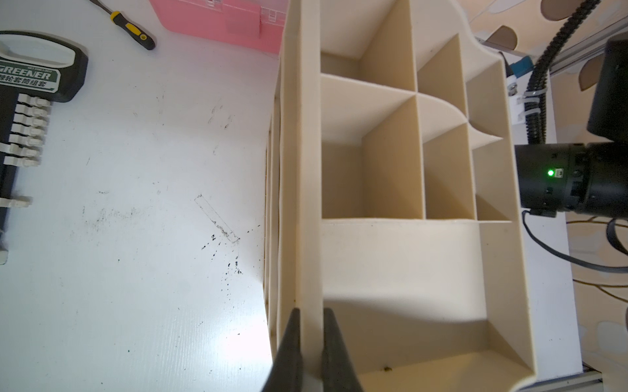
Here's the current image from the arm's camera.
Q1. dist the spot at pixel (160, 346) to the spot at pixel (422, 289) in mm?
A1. 340 mm.

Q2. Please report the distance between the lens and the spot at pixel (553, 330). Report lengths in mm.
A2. 493 mm.

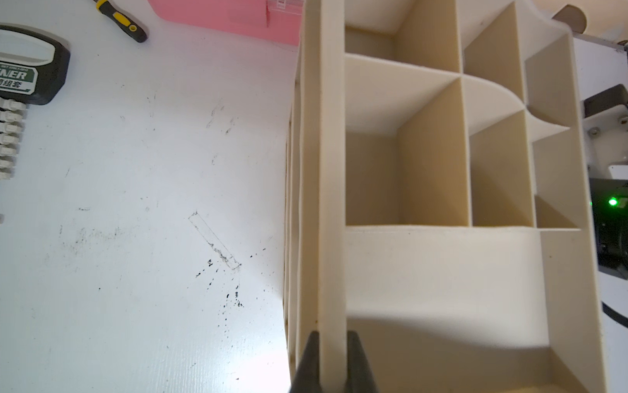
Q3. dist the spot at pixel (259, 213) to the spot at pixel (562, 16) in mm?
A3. 690 mm.

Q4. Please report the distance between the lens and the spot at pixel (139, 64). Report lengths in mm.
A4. 355 mm.

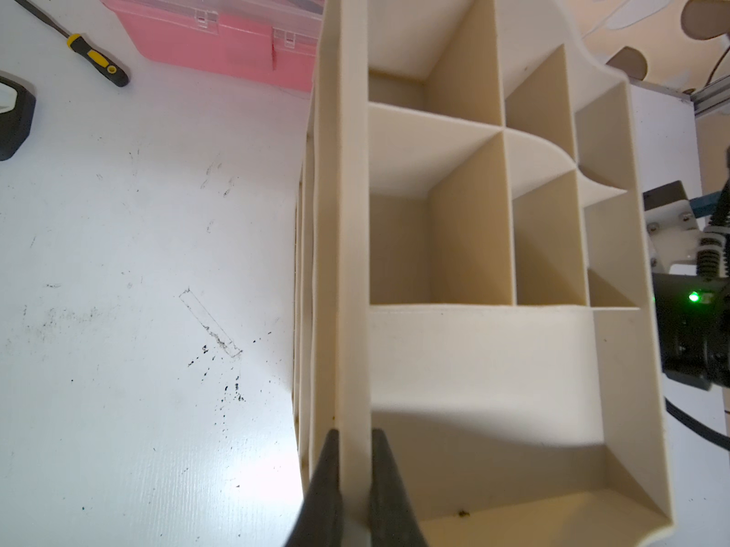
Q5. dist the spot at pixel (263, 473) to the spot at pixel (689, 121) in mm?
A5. 898 mm.

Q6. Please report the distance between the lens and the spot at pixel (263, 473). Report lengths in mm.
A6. 323 mm.

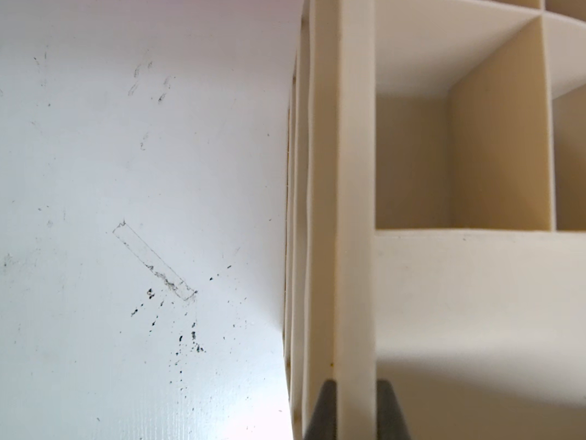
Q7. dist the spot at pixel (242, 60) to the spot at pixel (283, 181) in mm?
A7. 116 mm.

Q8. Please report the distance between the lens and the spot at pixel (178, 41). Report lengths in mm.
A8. 358 mm.

